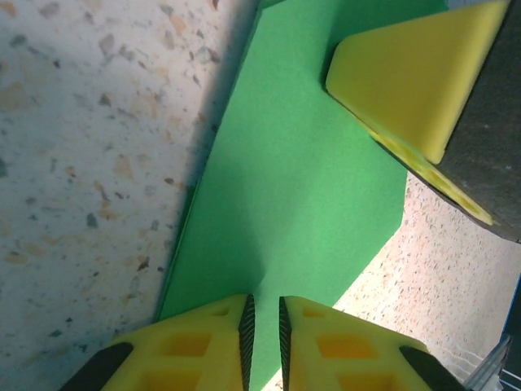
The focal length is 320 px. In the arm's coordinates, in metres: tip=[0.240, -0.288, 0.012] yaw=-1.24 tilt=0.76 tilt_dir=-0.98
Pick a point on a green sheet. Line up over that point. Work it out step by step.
Green sheet: at (297, 203)
Where the gripper would land: (253, 303)
Offset right in the image ≈ 0.018 m
Offset up in the image ≈ 0.029 m
Image right, in the arm's axes = (cos(yaw), sin(yaw)) = (cos(-1.24), sin(-1.24)) = (0.325, -0.946)
Image up, in the arm's axes = (-sin(yaw), cos(yaw)) = (0.946, 0.325)
Move = offset right × image right + offset up × image up = 0.018 × (0.325, -0.946) + 0.029 × (0.946, 0.325) = (0.033, -0.008) m
Goal = tip + move = (0.240, -0.288) + (0.033, -0.008) = (0.273, -0.296) m
Distance to move = √(0.033² + (-0.008)²) = 0.034 m
Already lined up (within 0.02 m)? 0.034 ≥ 0.02, so no
